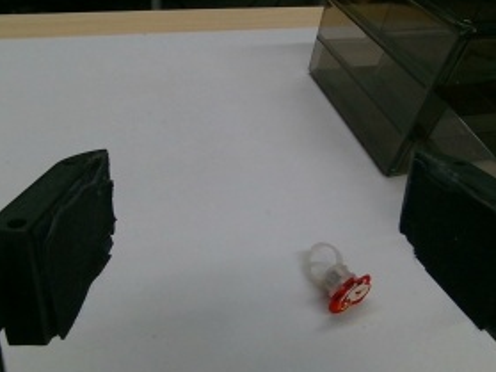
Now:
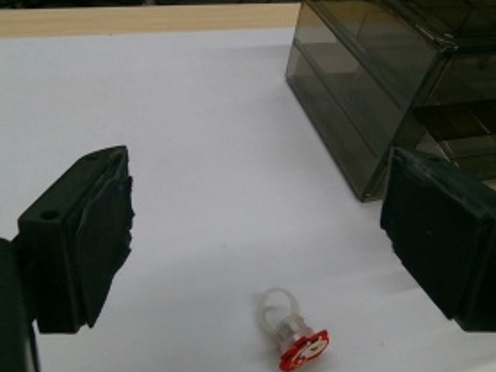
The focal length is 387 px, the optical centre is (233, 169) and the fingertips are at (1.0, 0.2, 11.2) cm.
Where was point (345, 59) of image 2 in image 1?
[368, 52]
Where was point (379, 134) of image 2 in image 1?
[404, 114]
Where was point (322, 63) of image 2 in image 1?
[347, 56]
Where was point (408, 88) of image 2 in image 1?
[430, 69]
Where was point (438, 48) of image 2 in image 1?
[459, 31]
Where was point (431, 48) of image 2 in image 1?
[452, 32]
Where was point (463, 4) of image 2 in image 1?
out of view
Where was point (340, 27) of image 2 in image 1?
[364, 20]
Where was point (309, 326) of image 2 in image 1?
[352, 272]
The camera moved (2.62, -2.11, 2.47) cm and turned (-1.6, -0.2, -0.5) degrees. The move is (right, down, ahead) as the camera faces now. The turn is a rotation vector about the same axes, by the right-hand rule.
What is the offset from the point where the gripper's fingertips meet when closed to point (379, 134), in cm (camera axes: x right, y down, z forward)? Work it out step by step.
Same point in image 1: (404, 114)
Lens distortion: small
Corrected for the turn = (404, 114) rotated by (1.6, 0.2, 0.5) degrees = (407, 104)
Shift in y = 104 − 134 = -30 px
Pixels from centre = 104 − 169 = -65 px
Depth = (focal length × move down − pixels from centre × move ahead) ÷ shift = (387 × (-2.11) − (-65) × 2.47) ÷ (-30) = (-816.57 − (-160.55)) ÷ (-30) = -656.02 ÷ (-30) = 21.9 cm
Right of the camera = (x − centre x) × depth ÷ focal length = (379 − 233) × 21.9 ÷ 387 = 8.3 cm
Down from the camera = (y − centre y) × depth ÷ focal length = (134 − 169) × 21.9 ÷ 387 = -2.0 cm
Offset = (right, down, depth) − fingertips = (8.3, -2.0, 21.9) − (1.0, 0.2, 11.2) = (7.3, -2.2, 10.7) cm
Between the fingers? no
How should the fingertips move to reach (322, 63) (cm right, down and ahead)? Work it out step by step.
Same point in image 1: (347, 56)
Lens distortion: small
Corrected for the turn = (347, 56) rotated by (1.6, 0.2, 0.5) degrees = (350, 45)
Shift in x = 350 − 322 = 28 px
Pixels from centre = 350 − 233 = 117 px
Depth = (focal length × move right − pixels from centre × move ahead) ÷ shift = (387 × 2.62 − 117 × 2.47) ÷ 28 = (1013.94 − 288.99) ÷ 28 = 724.95 ÷ 28 = 25.9 cm
Right of the camera = (x − centre x) × depth ÷ focal length = (322 − 233) × 25.9 ÷ 387 = 6.0 cm
Down from the camera = (y − centre y) × depth ÷ focal length = (63 − 169) × 25.9 ÷ 387 = -7.1 cm
Offset = (right, down, depth) − fingertips = (6.0, -7.1, 25.9) − (1.0, 0.2, 11.2) = (5.0, -7.3, 14.7) cm
Between the fingers? no
